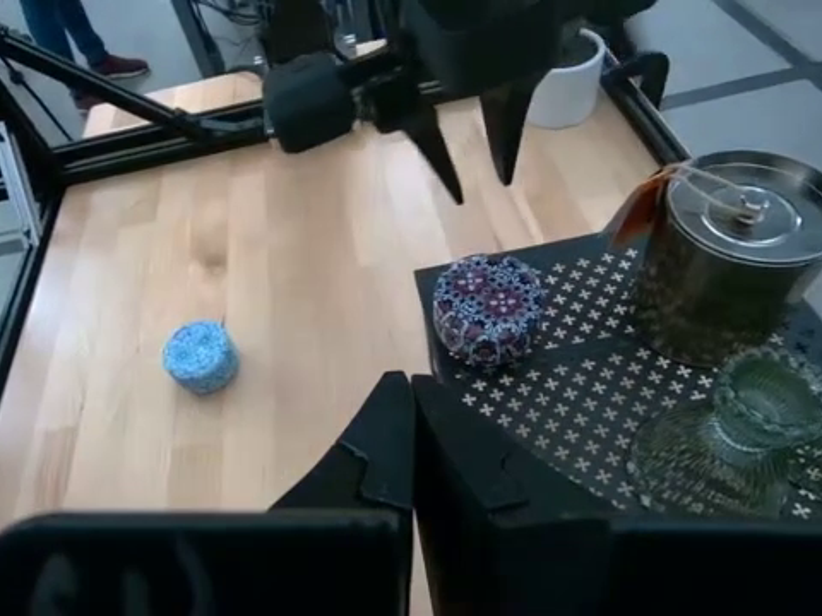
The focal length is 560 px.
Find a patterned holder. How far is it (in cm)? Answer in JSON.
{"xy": [490, 296], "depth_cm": 32.6}
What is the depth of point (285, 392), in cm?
50.0
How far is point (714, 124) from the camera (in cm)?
180.3
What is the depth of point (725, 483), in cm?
26.8
